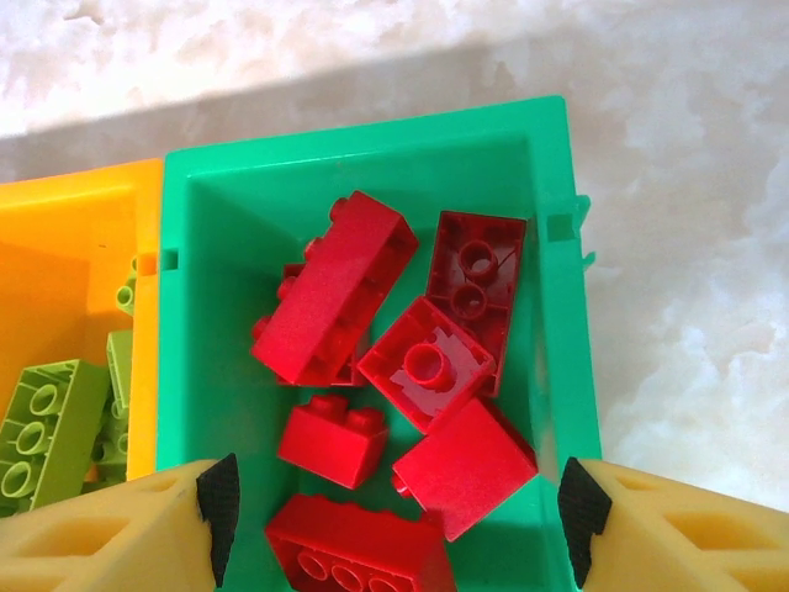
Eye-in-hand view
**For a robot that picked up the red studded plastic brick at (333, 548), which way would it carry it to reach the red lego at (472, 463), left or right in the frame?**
right

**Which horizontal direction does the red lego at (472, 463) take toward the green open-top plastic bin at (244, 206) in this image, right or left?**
left

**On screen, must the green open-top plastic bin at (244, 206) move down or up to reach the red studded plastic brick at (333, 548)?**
down

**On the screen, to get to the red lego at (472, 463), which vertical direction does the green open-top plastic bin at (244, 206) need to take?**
down

